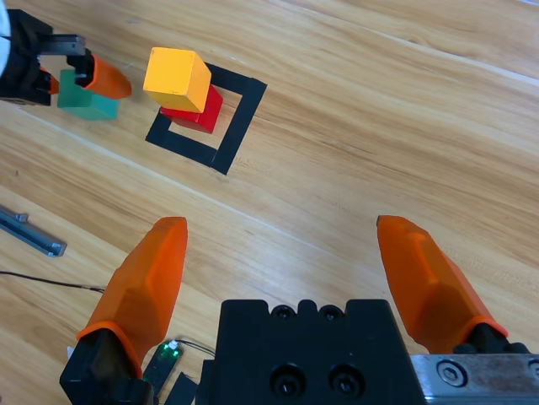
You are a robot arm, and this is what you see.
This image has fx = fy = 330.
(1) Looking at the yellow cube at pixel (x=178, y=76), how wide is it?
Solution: My estimate is 0.053 m.
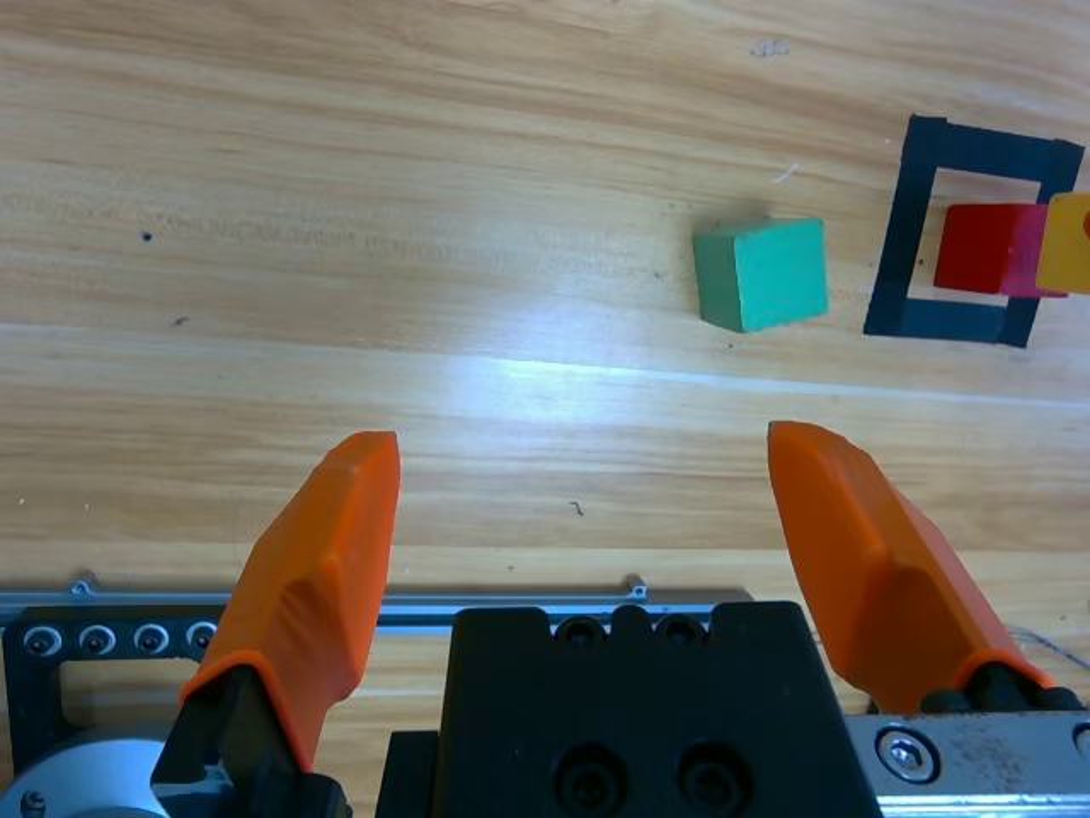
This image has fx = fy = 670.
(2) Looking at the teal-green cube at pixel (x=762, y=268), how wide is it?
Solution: My estimate is 0.052 m.
